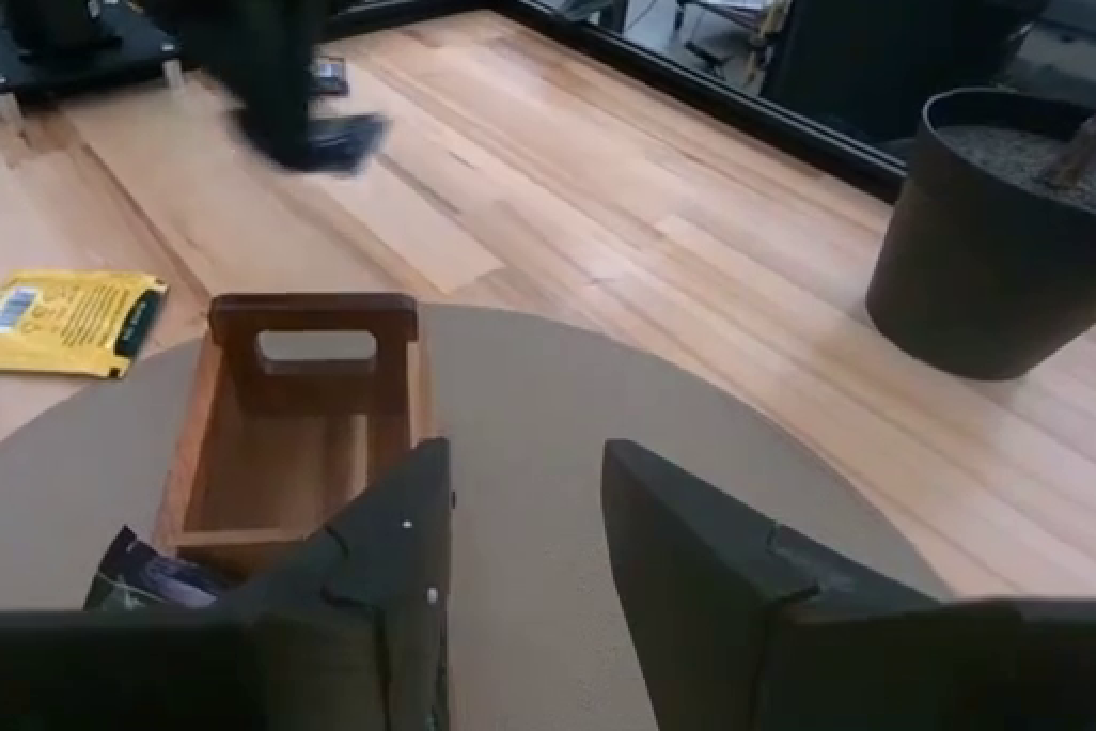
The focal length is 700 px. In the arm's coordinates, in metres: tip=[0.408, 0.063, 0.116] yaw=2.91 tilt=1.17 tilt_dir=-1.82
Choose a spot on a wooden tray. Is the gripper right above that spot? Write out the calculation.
Wooden tray: at (304, 424)
Spot straight below the gripper: below the picture
Gap right in the picture ≈ -0.068 m
Gap up in the picture ≈ 0.105 m
Picture right, in the arm's axes = (cos(yaw), sin(yaw)) = (cos(2.91), sin(2.91)) = (-0.973, 0.230)
Picture up, in the arm's axes = (-sin(yaw), cos(yaw)) = (-0.230, -0.973)
Move = gap right × picture right + gap up × picture up = -0.068 × (-0.973, 0.230) + 0.105 × (-0.230, -0.973) = (0.042, -0.118) m
Goal = tip + move = (0.408, 0.063) + (0.042, -0.118) = (0.450, -0.055) m
Length of the move = √(0.042² + (-0.118)²) = 0.125 m
Lined up (within 0.02 m)? 0.125 ≥ 0.02, so no
